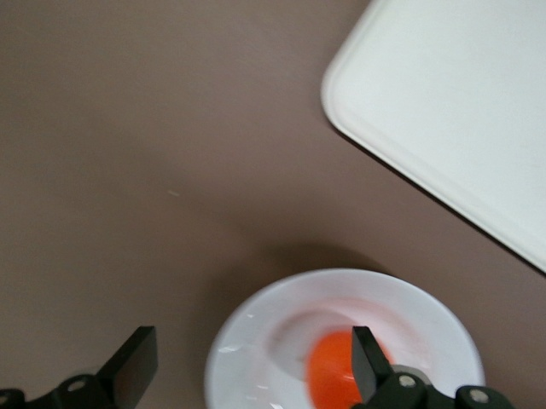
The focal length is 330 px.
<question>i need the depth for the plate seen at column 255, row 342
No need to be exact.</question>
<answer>It's roughly 29 centimetres from the lens.</answer>
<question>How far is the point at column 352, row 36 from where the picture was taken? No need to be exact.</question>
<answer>25 centimetres or so.</answer>
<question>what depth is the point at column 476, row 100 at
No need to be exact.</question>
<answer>Looks like 25 centimetres.</answer>
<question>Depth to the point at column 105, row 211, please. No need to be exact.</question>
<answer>About 29 centimetres from the camera.</answer>
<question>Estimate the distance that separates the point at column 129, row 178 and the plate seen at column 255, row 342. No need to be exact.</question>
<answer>Just about 18 centimetres.</answer>
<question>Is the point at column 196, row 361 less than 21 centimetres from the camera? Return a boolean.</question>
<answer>False</answer>
